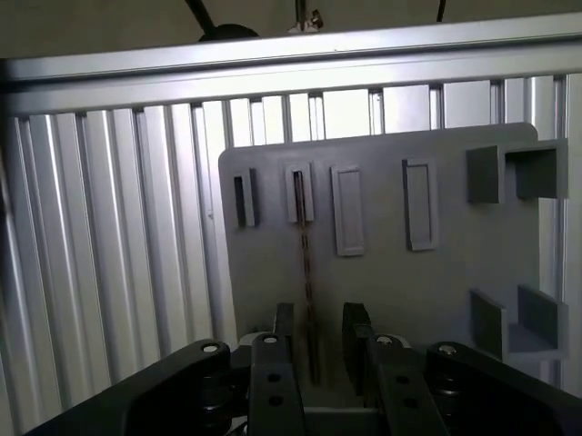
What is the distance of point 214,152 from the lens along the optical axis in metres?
0.242

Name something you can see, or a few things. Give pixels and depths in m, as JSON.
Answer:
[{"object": "table", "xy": [110, 273], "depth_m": 0.254}, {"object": "tray", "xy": [436, 273], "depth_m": 0.237}]

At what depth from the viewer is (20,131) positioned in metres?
0.244

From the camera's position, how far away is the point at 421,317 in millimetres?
241

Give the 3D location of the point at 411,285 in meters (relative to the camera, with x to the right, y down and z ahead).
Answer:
(0.080, 0.043, 0.239)

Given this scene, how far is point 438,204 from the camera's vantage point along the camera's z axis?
0.232 metres

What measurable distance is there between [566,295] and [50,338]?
368mm

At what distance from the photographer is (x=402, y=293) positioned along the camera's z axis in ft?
0.787

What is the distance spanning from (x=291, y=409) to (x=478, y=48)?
0.816ft

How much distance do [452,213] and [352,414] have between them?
0.183 metres

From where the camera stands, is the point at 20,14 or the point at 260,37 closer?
the point at 260,37

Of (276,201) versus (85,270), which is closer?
(276,201)

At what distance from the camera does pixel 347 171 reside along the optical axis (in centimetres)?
22.4

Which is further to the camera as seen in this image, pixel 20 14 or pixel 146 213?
pixel 20 14

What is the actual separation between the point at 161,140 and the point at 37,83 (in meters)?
0.093

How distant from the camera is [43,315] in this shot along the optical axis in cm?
25.8

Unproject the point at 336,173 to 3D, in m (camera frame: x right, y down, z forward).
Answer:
(0.028, -0.030, 0.224)

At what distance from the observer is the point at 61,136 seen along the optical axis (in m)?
0.244
